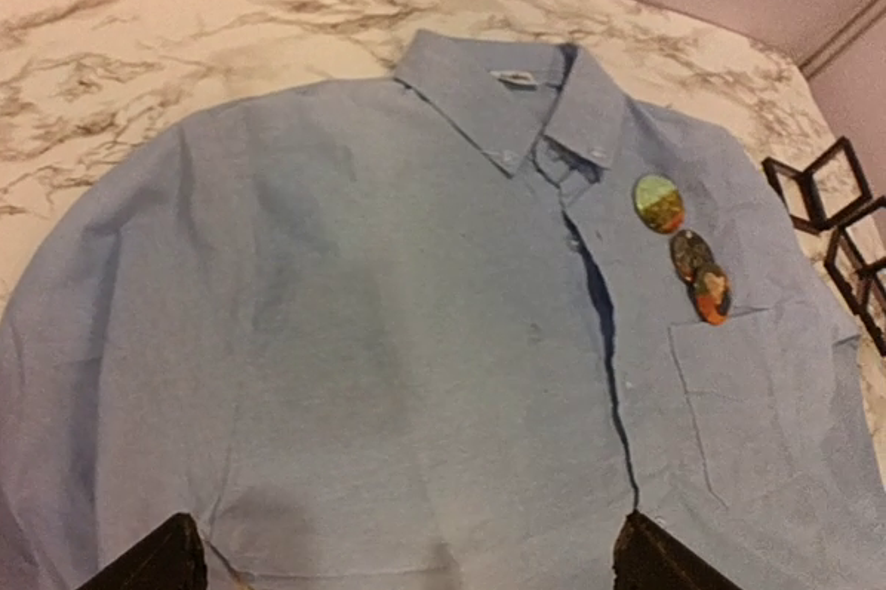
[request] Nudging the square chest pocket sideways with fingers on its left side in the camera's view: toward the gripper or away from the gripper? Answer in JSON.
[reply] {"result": "away from the gripper"}
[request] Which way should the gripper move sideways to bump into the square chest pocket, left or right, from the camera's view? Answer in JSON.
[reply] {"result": "right"}
